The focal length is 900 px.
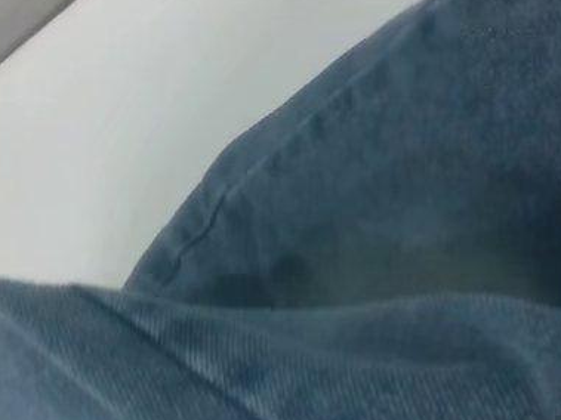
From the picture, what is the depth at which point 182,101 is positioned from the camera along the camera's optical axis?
434mm

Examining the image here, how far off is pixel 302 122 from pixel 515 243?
0.315 ft

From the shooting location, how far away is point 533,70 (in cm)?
27.1

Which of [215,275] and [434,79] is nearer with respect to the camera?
[434,79]

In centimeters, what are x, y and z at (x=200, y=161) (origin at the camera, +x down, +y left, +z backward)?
(-2.3, 3.8, -42.8)

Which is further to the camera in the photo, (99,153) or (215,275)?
(99,153)

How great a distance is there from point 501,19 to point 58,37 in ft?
1.056

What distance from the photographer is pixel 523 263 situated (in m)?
0.278

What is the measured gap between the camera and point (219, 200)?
378 millimetres

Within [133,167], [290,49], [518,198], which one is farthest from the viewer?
[133,167]

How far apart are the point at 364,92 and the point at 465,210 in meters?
0.056

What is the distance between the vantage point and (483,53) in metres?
0.280

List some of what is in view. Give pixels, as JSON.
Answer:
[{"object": "leg hem", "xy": [168, 382]}]

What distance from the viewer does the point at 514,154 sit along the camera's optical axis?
0.909 feet

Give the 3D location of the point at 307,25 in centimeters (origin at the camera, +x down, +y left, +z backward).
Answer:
(-7.2, -1.0, -35.8)

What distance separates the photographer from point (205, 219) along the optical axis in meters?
0.387

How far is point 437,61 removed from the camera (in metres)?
0.290

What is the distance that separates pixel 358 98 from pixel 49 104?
0.288 metres
